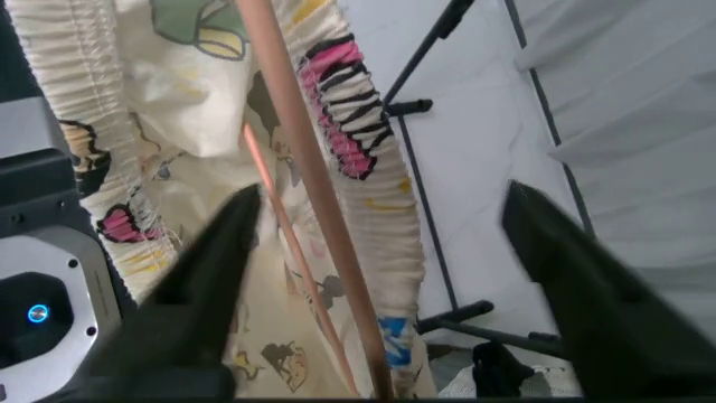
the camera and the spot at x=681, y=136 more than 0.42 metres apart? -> yep
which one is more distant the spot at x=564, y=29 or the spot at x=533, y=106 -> spot at x=533, y=106
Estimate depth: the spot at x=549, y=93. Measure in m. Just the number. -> 1.35
